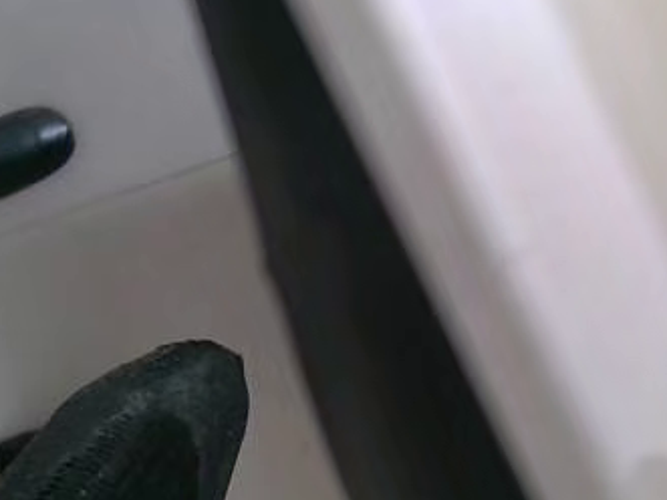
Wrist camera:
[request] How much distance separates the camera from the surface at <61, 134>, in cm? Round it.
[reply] 78
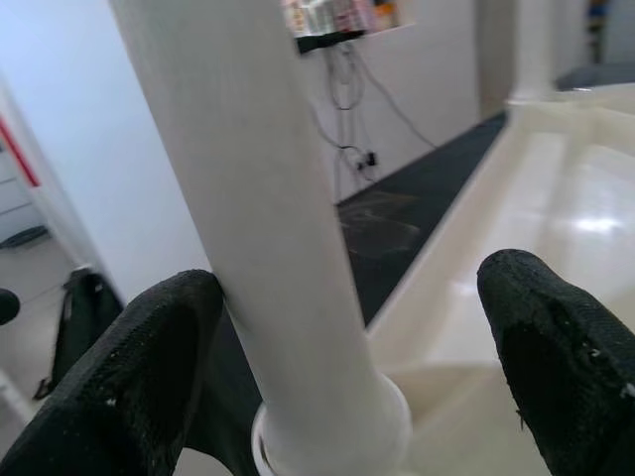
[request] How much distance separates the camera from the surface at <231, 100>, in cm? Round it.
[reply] 8
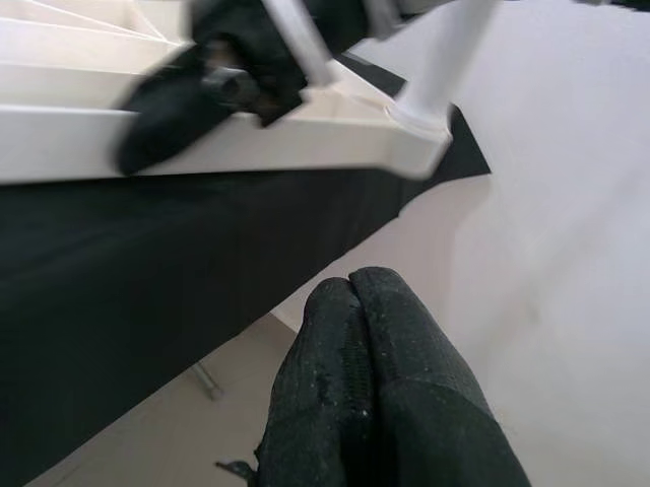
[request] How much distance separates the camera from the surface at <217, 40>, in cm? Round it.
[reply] 17
